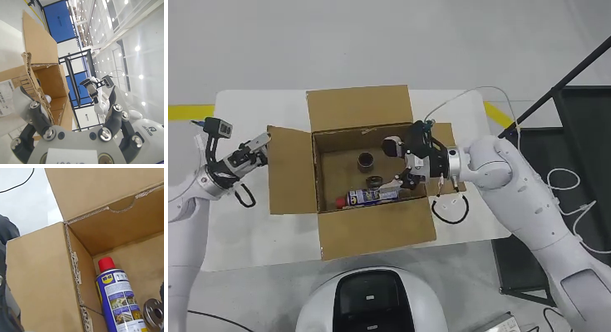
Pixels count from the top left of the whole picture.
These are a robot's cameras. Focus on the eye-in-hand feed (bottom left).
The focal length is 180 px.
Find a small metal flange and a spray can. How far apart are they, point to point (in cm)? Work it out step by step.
Small metal flange: at (152, 313), depth ~ 31.9 cm
Spray can: at (117, 300), depth ~ 31.7 cm
Offset in the image plane ~ 6.9 cm
Depth offset = 31.9 - 31.7 = 0.2 cm
Distance = sqrt(offset in the image plane**2 + depth offset**2) = sqrt(6.9**2 + 0.2**2) = 6.9 cm
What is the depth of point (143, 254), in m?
0.411
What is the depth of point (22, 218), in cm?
149.1
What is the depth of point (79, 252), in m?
0.344
